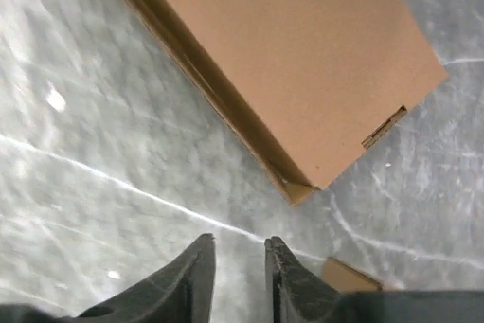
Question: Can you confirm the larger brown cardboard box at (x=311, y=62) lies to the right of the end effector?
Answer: yep

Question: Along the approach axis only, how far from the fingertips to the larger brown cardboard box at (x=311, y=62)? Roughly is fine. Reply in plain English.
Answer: Approx. 5 centimeters.

